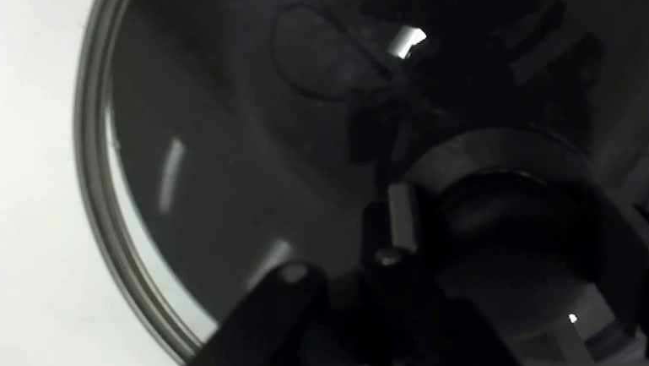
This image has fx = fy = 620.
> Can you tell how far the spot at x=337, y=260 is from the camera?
0.300 m
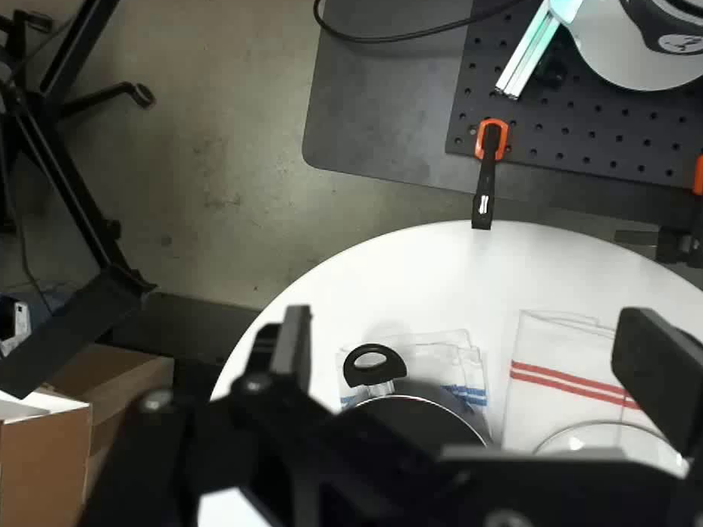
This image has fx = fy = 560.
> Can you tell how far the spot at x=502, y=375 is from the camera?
0.800 m
